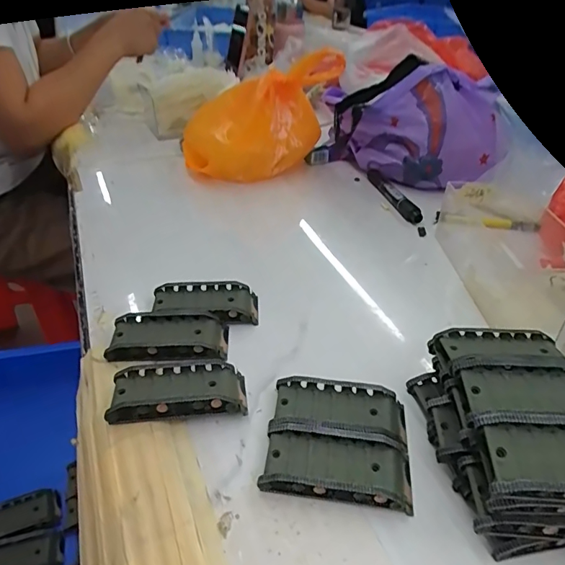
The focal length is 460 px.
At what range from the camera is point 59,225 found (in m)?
0.94

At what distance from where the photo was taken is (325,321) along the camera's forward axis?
42.2 centimetres

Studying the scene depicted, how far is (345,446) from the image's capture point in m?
0.31

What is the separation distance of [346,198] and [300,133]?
0.11 meters

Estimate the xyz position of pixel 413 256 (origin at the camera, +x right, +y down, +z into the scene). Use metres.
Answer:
(0.153, -0.031, 0.537)

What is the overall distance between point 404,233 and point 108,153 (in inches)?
18.13

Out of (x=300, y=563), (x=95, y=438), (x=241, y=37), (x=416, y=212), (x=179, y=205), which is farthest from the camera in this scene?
(x=241, y=37)

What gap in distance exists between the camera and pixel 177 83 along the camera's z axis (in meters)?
0.76

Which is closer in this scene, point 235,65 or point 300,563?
point 300,563

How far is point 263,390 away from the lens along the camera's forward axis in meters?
0.36

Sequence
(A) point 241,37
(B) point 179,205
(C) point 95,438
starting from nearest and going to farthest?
1. (C) point 95,438
2. (B) point 179,205
3. (A) point 241,37

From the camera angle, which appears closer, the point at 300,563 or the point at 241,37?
the point at 300,563

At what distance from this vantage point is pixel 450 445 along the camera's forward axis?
29.6 centimetres

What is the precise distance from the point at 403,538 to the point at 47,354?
594 mm

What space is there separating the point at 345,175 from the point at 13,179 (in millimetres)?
617

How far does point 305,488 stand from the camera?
11.33 inches

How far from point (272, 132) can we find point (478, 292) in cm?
33.5

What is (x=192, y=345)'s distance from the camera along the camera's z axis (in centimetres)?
37.8

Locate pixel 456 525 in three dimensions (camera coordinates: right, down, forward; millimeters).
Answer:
(109, 152, 287)

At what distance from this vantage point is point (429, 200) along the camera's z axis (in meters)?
0.62

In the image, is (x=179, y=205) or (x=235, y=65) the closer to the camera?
(x=179, y=205)

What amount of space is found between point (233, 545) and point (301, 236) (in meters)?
0.47

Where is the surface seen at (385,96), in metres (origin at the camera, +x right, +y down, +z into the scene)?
(0.140, -0.250, 0.618)
